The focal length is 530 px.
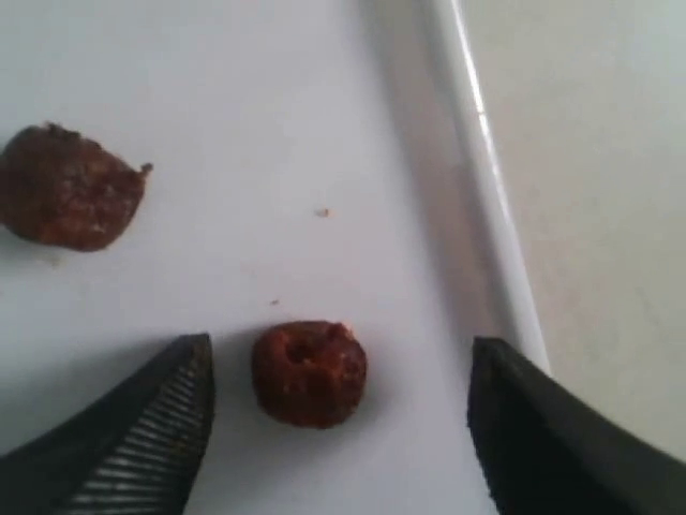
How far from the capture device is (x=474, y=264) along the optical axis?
0.133m

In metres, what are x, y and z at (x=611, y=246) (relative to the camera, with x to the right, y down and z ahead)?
(0.074, 0.003, 0.145)

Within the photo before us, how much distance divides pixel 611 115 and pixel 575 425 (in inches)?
3.56

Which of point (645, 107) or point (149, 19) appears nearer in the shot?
point (149, 19)

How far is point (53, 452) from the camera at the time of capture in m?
0.071

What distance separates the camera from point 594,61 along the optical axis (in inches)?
5.35

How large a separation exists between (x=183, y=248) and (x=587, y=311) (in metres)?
0.109

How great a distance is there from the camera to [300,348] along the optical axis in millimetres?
117

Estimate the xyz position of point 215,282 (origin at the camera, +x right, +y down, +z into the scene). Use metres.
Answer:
(-0.029, 0.012, 0.124)

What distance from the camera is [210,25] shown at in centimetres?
11.5

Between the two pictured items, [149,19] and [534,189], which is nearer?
[149,19]

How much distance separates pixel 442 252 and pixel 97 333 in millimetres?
84

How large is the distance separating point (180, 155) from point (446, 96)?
0.062 meters

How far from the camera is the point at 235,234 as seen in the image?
0.123 metres

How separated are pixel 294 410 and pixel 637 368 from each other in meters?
0.103

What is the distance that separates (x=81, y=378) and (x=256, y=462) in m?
0.046

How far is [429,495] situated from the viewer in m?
0.144

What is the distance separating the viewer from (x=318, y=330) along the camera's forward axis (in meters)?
0.121

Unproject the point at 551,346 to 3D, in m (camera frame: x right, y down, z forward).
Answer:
(0.058, 0.031, 0.147)

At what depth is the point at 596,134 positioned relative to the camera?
13.9 centimetres
